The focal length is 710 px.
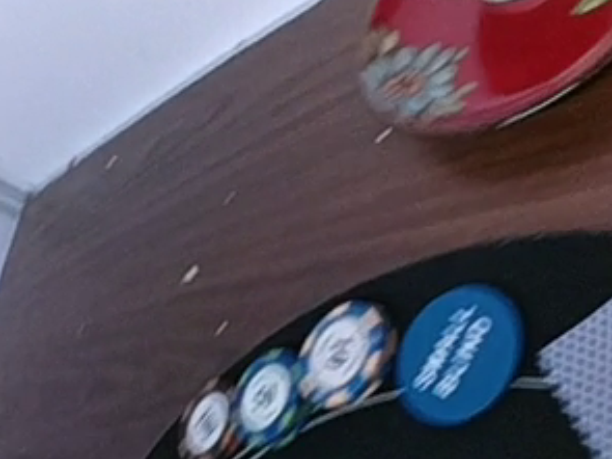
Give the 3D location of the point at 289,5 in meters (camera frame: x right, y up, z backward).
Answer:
(-0.010, 0.151, -0.460)

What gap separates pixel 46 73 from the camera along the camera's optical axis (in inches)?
22.58

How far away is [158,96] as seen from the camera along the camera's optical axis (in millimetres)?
555

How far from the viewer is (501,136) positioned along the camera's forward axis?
0.891 feet

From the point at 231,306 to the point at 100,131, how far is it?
36.0 cm

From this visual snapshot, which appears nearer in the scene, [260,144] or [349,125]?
[349,125]

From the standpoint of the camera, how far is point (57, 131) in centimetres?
65.2

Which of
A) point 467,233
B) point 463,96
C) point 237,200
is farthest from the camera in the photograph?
point 237,200

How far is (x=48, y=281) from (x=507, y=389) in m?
0.437

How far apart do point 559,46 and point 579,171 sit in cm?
5.6

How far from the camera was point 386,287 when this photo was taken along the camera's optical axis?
10.81 inches

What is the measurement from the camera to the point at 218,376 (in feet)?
1.050

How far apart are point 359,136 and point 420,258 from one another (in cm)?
8.8

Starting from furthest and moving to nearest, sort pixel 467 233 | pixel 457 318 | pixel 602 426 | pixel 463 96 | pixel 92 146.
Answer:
pixel 92 146
pixel 463 96
pixel 467 233
pixel 457 318
pixel 602 426

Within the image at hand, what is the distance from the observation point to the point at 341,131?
35.0 cm

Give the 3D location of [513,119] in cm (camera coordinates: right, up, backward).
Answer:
(7.5, 4.1, -24.7)

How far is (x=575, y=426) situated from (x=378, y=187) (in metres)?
0.148

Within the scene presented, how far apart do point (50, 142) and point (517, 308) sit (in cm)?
55.7

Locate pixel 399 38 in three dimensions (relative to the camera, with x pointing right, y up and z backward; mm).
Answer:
(45, 92, -329)

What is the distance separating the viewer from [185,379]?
350 mm

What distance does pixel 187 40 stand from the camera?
0.519 m

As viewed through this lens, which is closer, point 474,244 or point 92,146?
point 474,244
